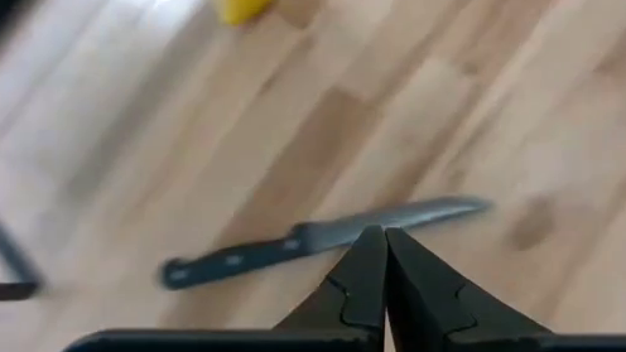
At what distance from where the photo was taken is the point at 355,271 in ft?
0.25

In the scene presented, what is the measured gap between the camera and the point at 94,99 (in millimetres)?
345

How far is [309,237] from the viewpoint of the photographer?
26.1cm

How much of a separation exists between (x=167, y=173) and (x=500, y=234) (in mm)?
231

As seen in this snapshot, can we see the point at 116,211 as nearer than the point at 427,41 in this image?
No

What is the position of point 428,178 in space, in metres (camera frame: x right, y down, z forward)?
(0.072, 0.002, 0.250)

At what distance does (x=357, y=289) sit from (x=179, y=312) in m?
0.24

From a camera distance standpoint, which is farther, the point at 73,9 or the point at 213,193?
the point at 73,9

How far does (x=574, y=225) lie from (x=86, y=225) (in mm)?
332

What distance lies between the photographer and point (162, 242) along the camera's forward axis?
295mm

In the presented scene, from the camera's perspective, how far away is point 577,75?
0.784 ft

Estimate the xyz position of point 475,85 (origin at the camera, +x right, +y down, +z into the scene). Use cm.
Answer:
(10.4, -5.8, 25.6)

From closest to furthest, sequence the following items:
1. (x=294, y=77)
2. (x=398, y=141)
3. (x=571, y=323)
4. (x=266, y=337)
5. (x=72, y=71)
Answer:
1. (x=266, y=337)
2. (x=571, y=323)
3. (x=398, y=141)
4. (x=294, y=77)
5. (x=72, y=71)

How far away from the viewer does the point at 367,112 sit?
0.27 metres

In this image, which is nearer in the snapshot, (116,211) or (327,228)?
(327,228)

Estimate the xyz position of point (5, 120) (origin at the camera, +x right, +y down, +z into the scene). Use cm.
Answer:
(-26.3, -4.7, 36.7)

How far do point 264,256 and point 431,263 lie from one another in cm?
19.3

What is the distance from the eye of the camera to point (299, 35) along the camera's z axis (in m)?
0.30

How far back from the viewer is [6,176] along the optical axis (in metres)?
0.35

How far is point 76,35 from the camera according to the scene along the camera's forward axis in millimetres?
368

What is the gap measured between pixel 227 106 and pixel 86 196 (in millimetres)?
130

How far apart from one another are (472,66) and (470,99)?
23 mm

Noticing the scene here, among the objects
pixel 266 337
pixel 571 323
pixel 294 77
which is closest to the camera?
pixel 266 337
